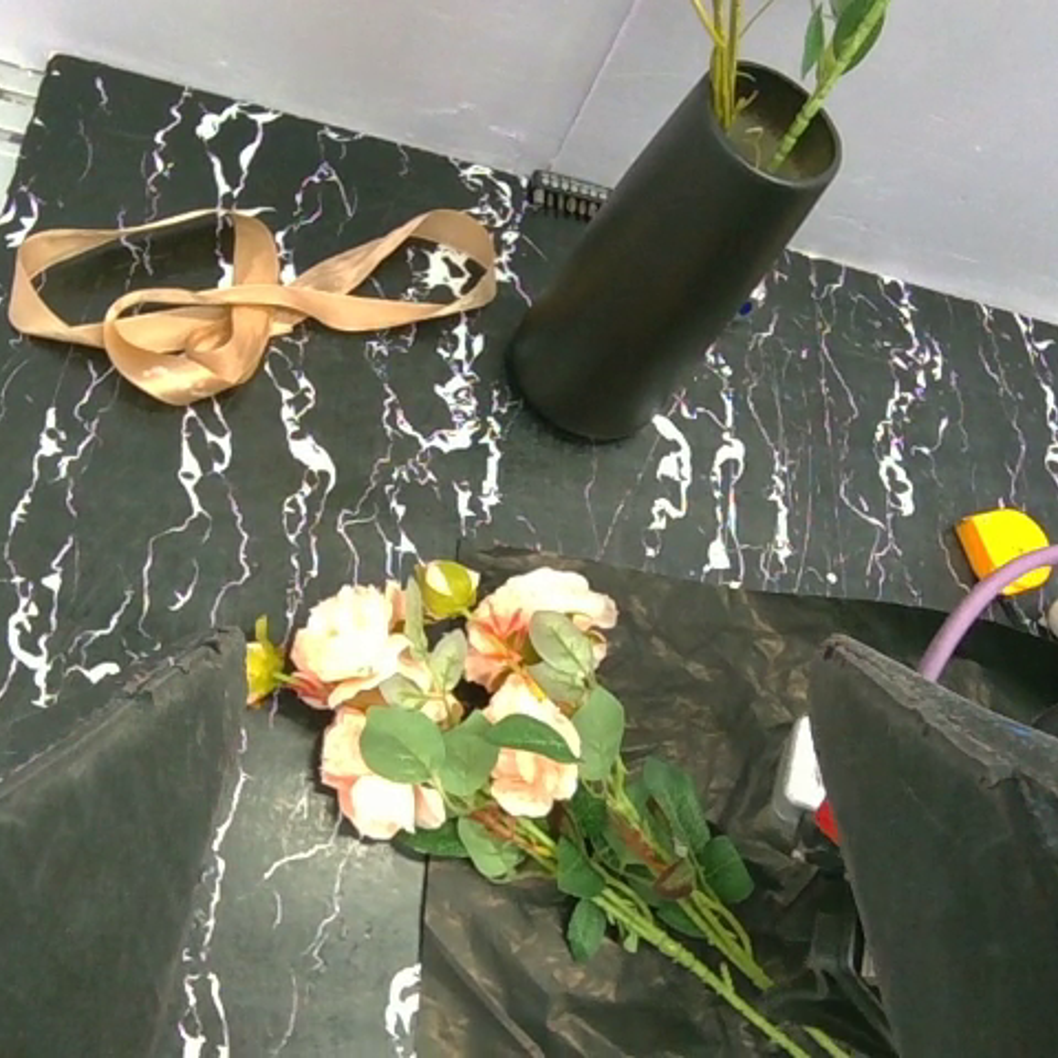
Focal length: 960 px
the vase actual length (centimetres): 21.9
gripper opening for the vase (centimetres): 8.2
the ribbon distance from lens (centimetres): 49.8
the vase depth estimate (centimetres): 46.1
